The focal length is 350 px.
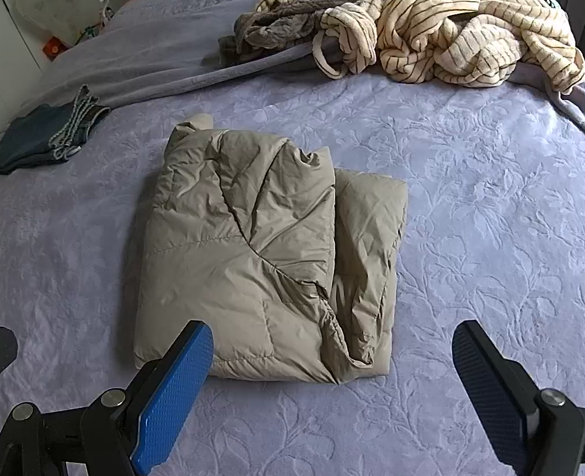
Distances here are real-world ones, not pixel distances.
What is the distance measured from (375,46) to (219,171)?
1.384 ft

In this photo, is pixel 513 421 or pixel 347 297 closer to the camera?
pixel 513 421

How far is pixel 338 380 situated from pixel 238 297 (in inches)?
4.64

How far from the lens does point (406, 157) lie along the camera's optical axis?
48.9 cm

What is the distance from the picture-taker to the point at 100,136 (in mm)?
682

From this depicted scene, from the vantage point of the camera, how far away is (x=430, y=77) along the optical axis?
0.591 metres

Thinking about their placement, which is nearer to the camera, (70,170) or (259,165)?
(259,165)

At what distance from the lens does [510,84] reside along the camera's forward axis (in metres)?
0.540

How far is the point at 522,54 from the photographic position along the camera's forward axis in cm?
49.0

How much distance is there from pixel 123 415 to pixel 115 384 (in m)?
0.397

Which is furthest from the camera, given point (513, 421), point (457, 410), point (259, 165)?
point (259, 165)

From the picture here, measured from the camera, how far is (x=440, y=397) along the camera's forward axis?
0.956ft

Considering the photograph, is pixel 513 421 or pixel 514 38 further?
pixel 514 38

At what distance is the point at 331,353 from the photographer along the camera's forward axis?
0.298m

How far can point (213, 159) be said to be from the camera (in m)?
0.406

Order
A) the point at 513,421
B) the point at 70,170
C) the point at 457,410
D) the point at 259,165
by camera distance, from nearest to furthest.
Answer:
the point at 513,421 < the point at 457,410 < the point at 259,165 < the point at 70,170

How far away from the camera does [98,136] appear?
68.4 cm

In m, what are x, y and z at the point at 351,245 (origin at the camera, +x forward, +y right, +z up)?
(0.331, 0.056, -0.007)

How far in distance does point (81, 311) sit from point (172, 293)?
0.786 feet

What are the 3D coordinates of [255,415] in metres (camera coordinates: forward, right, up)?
(0.316, -0.041, -0.176)

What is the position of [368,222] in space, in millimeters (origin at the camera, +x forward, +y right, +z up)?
(335, 74, 15)

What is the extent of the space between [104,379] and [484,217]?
55.4 centimetres

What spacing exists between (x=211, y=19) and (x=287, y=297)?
91.5 cm
